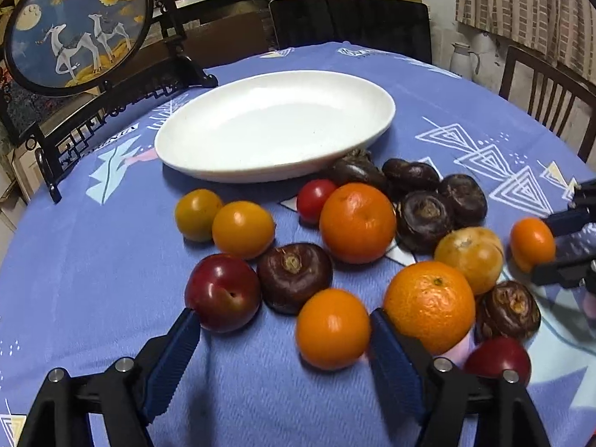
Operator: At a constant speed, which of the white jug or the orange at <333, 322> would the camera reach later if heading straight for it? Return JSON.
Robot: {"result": "the white jug"}
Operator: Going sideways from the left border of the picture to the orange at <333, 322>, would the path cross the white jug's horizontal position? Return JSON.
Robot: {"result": "no"}
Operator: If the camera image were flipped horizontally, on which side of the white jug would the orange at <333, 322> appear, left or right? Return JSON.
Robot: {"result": "right"}
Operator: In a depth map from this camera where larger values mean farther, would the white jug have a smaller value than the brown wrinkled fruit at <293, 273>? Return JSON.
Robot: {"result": "no"}
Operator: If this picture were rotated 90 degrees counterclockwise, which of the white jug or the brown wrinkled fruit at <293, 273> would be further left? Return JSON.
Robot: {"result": "the white jug"}
